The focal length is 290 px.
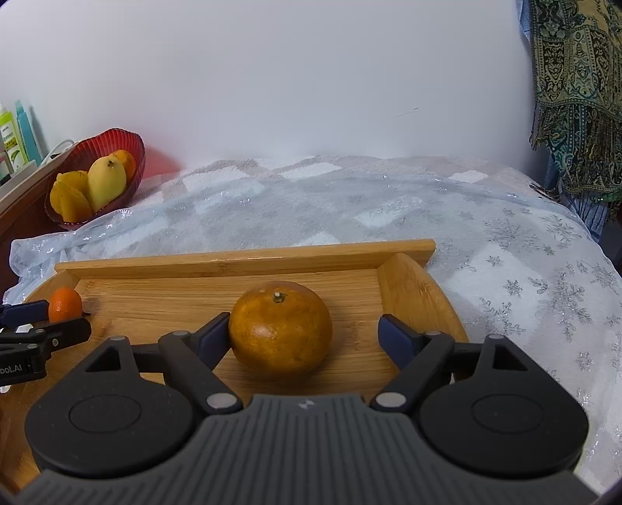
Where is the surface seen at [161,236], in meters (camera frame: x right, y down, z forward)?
(-0.167, -0.014, 0.299)

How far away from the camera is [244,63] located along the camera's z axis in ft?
1.33

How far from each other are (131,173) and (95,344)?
12.44 inches

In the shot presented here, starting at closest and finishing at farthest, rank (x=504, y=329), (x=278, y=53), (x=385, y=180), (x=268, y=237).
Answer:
(x=504, y=329) < (x=268, y=237) < (x=385, y=180) < (x=278, y=53)

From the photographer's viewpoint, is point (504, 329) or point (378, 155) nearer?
point (504, 329)

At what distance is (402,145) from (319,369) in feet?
1.44

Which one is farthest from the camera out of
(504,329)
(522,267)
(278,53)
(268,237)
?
(278,53)

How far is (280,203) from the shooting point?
0.33 metres

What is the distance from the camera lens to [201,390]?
0.198 feet

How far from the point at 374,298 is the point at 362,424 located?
140mm

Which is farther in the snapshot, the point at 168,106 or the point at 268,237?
the point at 168,106

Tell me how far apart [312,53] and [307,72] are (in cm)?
3.6

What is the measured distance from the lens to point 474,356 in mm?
80

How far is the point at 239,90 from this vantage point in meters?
0.44

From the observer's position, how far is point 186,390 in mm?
61

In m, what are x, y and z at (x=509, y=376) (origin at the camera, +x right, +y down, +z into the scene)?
(0.052, 0.033, 0.057)

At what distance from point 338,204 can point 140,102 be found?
0.46 metres

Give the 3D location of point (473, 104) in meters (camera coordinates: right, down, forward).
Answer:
(0.288, -0.252, 0.401)

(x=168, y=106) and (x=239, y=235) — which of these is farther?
(x=168, y=106)

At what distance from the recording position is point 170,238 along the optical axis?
295 mm

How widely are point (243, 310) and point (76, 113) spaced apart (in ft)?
2.27

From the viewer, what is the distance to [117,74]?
40.6 cm

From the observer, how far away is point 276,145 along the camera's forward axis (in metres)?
0.50
